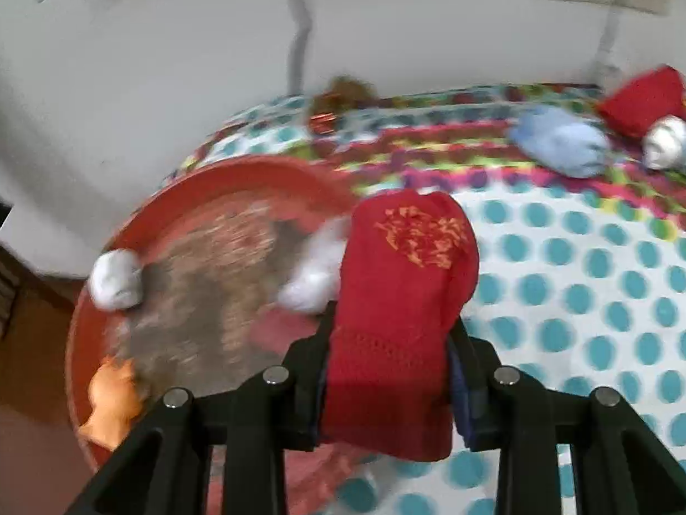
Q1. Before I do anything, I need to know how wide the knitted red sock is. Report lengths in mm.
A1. 35

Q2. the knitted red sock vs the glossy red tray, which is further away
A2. glossy red tray

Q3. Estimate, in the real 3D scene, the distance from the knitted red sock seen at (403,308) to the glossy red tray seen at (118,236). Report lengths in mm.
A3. 343

